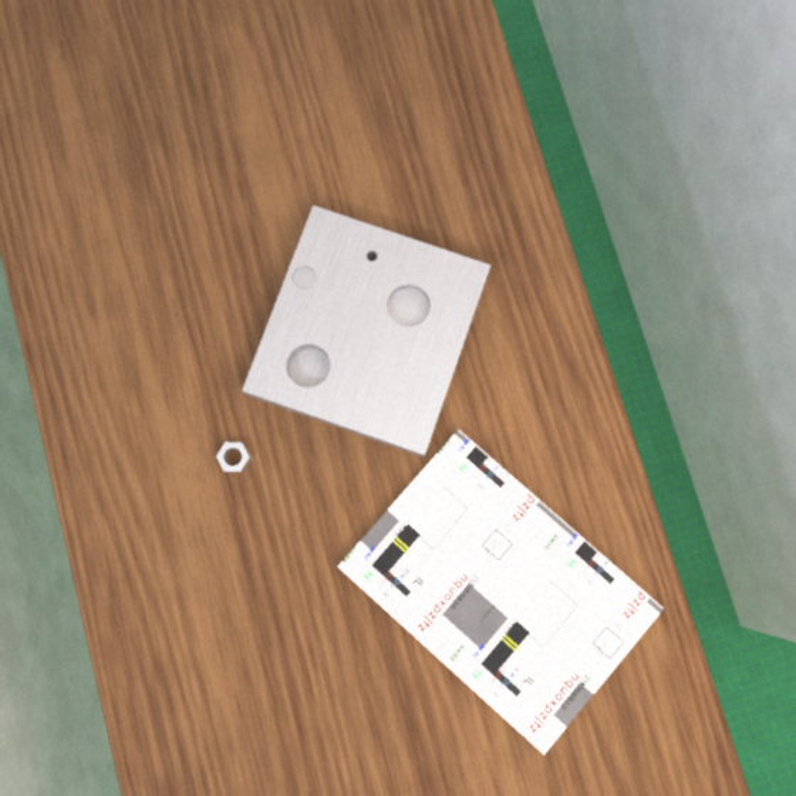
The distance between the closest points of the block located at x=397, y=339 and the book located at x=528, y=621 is 0.7 centimeters.
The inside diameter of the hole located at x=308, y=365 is 4.0 centimeters.
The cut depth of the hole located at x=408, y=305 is 1.3 centimeters.
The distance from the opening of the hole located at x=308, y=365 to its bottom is 2.2 centimeters.
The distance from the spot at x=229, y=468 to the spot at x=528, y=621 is 29.7 centimeters.
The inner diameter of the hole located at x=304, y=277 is 2.2 centimeters.
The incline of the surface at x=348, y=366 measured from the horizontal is 0 degrees.
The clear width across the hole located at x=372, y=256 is 1.0 centimeters.
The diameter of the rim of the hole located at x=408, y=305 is 3.9 centimeters.
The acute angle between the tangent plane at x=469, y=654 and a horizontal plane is 0 degrees.
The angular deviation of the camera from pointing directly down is 8 degrees.
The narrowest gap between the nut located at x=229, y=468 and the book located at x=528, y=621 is 12.1 centimeters.
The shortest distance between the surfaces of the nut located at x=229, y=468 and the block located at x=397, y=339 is 4.3 centimeters.
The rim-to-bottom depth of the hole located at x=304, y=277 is 0.4 centimeters.
